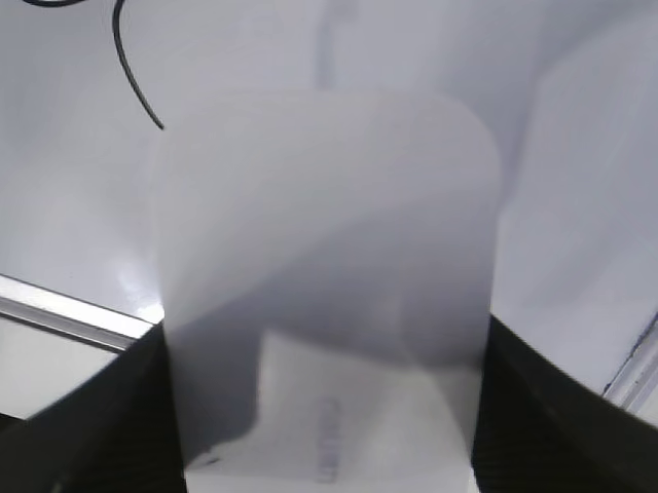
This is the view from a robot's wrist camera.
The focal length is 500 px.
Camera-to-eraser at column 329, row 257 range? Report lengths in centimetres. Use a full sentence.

The camera sees the eraser at column 329, row 257 at a depth of 9.4 cm.

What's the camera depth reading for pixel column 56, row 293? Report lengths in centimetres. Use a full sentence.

From the lens, pixel column 56, row 293 is about 22.0 cm away.

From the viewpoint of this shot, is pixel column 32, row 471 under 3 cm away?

No.

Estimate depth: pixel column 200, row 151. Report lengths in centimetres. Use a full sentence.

Pixel column 200, row 151 is at a depth of 8.8 cm.

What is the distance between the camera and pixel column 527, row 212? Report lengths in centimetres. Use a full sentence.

Seen from the camera, pixel column 527, row 212 lies at a depth of 21.1 cm.

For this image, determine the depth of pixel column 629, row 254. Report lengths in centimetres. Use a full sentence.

Along the camera's viewing axis, pixel column 629, row 254 is 21.7 cm out.

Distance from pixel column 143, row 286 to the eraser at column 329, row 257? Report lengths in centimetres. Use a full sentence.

The actual distance between the eraser at column 329, row 257 and pixel column 143, row 286 is close to 15.2 cm.

